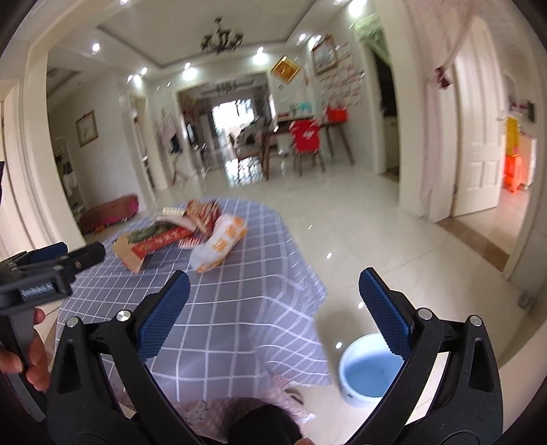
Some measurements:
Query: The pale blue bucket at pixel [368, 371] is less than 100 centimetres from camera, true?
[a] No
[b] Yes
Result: [b]
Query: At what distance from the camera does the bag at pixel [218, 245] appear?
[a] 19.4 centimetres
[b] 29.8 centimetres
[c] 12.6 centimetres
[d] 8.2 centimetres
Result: [b]
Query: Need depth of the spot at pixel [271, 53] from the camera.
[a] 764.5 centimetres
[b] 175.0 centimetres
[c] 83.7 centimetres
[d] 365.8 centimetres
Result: [d]
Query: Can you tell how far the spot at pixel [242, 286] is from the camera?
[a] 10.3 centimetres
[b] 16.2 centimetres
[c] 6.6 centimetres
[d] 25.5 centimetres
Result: [d]
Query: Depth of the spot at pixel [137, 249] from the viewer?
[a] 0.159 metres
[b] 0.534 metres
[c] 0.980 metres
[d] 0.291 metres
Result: [d]
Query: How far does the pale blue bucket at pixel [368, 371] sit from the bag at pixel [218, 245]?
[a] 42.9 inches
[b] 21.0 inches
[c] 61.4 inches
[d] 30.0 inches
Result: [d]
